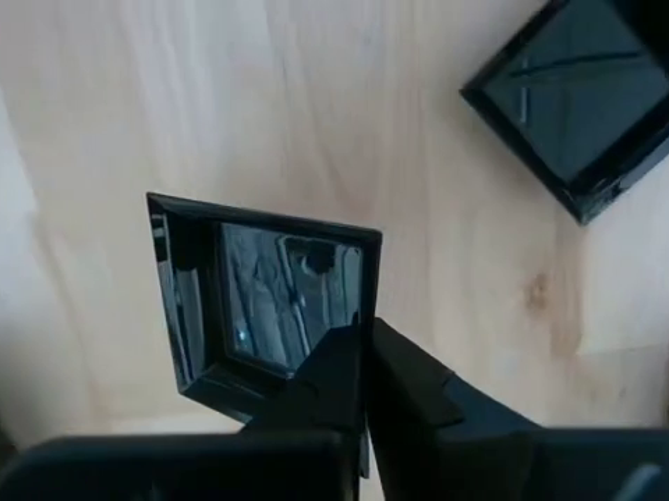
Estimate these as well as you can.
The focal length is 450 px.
Where along the depth axis is the small square black dish near column 266, row 309, counting from the camera?
(A) 289 mm (B) 433 mm (C) 129 mm (D) 193 mm
=> (C)
How far back from the lens is pixel column 126, row 427?
(A) 193 mm (B) 137 mm
=> (A)
Find the distance between pixel column 114, row 130 and the camera.
(A) 250 mm (B) 58 mm (C) 94 mm (D) 153 mm
=> (D)
Say how far pixel column 294, row 298 is from the small square black dish near column 266, row 309. I need it in millimetres.
=> 10 mm
From where this photo was taken, how far away is pixel column 294, row 298?
(A) 177 mm (B) 125 mm
=> (B)
From the camera, how far is pixel column 85, row 48?
(A) 210 mm (B) 145 mm
=> (B)
